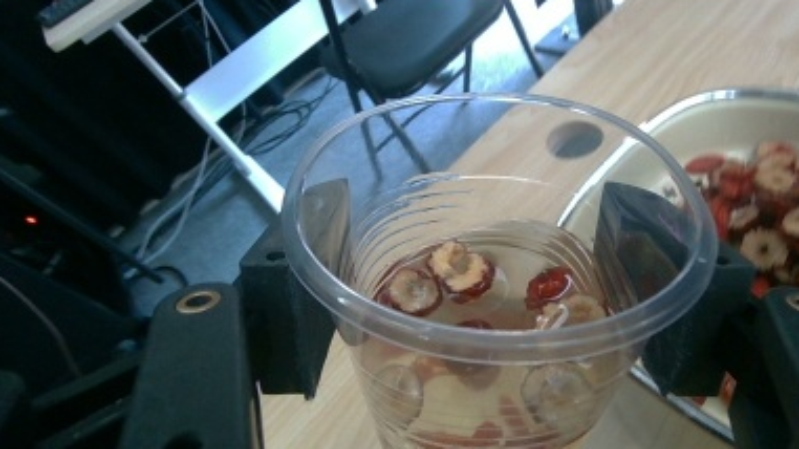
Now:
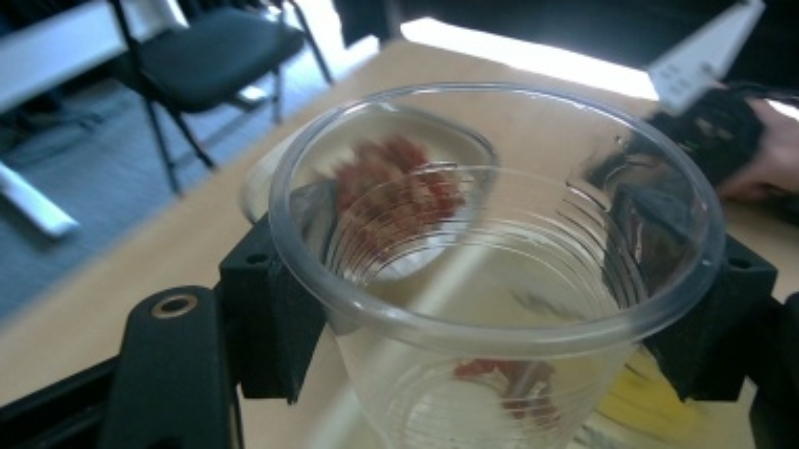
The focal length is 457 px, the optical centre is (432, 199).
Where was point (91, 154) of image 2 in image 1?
[305, 139]
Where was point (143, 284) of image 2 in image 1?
hidden
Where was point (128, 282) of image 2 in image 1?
hidden
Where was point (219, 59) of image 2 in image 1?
[415, 38]
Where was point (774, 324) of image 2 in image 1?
on the gripper
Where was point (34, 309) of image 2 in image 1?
hidden
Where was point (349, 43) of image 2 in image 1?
out of view
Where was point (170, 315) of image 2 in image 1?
on the gripper
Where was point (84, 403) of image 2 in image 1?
on the gripper
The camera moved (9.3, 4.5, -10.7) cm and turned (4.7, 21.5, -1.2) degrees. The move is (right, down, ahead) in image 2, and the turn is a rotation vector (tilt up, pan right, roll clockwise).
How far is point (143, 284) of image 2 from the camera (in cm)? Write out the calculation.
In image 1: hidden, so can't triangulate
Depth by eye ≈ 41.1 cm
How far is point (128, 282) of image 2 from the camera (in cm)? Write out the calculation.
In image 1: hidden, so can't triangulate
Depth by eye ≈ 41.5 cm
